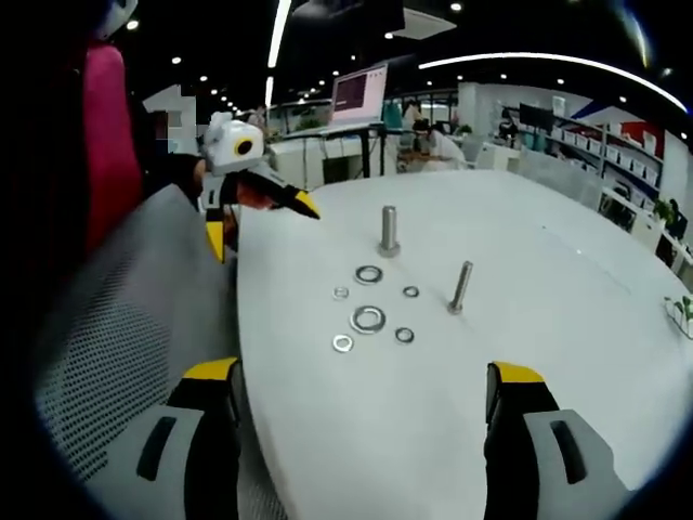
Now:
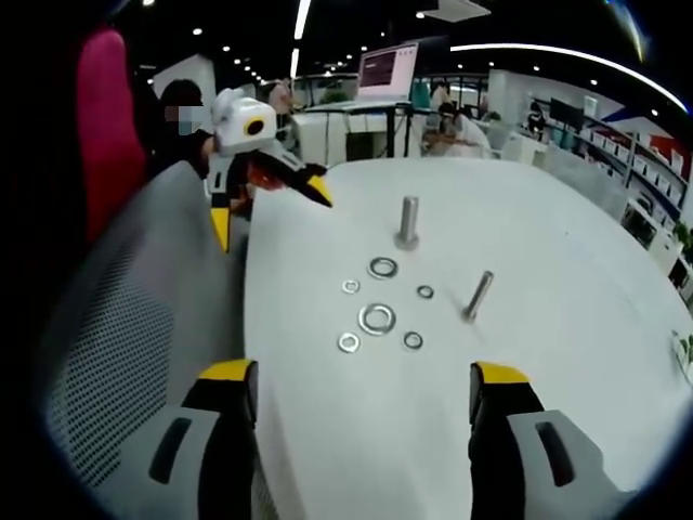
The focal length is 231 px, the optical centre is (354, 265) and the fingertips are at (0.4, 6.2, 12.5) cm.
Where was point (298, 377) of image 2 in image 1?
[295, 379]
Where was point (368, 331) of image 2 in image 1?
[360, 331]
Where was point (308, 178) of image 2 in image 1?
[295, 193]
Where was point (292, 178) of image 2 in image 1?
[280, 194]
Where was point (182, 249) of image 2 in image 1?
[176, 264]
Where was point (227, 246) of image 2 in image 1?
[223, 257]
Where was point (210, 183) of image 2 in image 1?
[204, 200]
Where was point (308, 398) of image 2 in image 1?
[307, 398]
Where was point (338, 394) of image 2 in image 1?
[336, 392]
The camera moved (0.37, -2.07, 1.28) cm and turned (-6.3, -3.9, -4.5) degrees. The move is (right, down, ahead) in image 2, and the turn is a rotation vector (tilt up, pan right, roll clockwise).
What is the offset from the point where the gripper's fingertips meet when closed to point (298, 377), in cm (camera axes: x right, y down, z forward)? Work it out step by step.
In image 1: (295, 379)
Lens distortion: significant, but it mostly cancels in the depth
Corrected for the turn = (295, 379) rotated by (6.3, 3.9, 4.5) degrees = (306, 343)
Shift in y = 343 − 377 = -34 px
Pixels from centre = 343 − 265 = 78 px
Depth = (focal length × move down − pixels from centre × move ahead) / shift = (231 × (-2.07) − 78 × 1.28) / (-34) = (-478.17 − 99.84) / (-34) = -578.01 / (-34) = 17.0 cm
Right of the camera ≈ -4.6 cm
Down from the camera ≈ 9.2 cm
Offset = (right, down, depth) − fingertips = (-4.6, 9.2, 17.0) − (0.4, 6.2, 12.5) = (-5.0, 3.0, 4.5) cm
Between the fingers? no
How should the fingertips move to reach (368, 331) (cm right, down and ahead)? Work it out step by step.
In image 1: (360, 331)
Lens distortion: small
Corrected for the turn = (360, 331) rotated by (6.3, 3.9, 4.5) degrees = (371, 305)
Shift in y = 305 − 331 = -26 px
Pixels from centre = 305 − 265 = 40 px
Depth = (focal length × move down − pixels from centre × move ahead) / shift = (231 × (-2.07) − 40 × 1.28) / (-26) = (-478.17 − 51.2) / (-26) = -529.37 / (-26) = 20.4 cm
Right of the camera ≈ 1.3 cm
Down from the camera ≈ 6.0 cm
Offset = (right, down, depth) − fingertips = (1.3, 6.0, 20.4) − (0.4, 6.2, 12.5) = (0.9, -0.2, 7.9) cm
Between the fingers? no
